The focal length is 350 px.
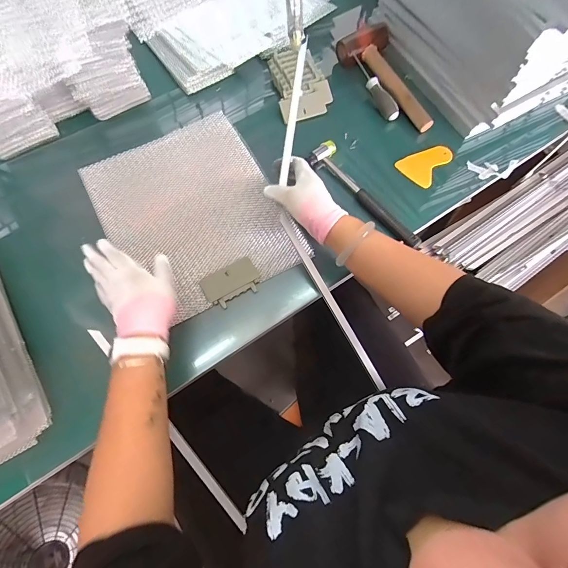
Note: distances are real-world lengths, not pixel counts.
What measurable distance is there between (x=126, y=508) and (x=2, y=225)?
97.0cm

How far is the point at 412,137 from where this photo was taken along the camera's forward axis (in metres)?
0.67

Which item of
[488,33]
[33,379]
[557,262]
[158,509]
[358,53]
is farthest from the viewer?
[557,262]

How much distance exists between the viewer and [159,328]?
0.42m

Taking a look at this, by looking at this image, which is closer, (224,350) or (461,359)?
(461,359)

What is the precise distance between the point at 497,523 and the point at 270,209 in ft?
1.58

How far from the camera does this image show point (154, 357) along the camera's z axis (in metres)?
0.40

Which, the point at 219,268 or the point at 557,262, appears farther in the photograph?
the point at 557,262

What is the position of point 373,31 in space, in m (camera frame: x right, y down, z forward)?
(0.174, -0.489, 0.676)

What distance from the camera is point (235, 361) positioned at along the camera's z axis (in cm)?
121.5

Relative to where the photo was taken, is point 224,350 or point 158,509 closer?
point 158,509

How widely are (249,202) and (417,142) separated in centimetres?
35.2

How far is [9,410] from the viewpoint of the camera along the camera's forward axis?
0.39 m

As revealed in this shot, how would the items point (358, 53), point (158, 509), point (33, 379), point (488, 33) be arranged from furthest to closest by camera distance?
point (358, 53) → point (488, 33) → point (33, 379) → point (158, 509)

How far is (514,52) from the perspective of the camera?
489mm

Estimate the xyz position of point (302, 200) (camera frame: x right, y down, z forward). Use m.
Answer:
(0.025, -0.115, 0.482)

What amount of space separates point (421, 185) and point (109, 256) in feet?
1.69

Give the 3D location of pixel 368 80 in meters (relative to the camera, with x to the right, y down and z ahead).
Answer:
(0.159, -0.382, 0.657)

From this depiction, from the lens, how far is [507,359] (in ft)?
1.01

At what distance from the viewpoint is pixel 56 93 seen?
0.60 metres

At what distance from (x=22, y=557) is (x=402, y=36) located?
4.333 ft

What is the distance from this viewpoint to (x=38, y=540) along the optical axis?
2.561ft

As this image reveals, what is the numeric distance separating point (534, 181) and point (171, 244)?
2.752 ft
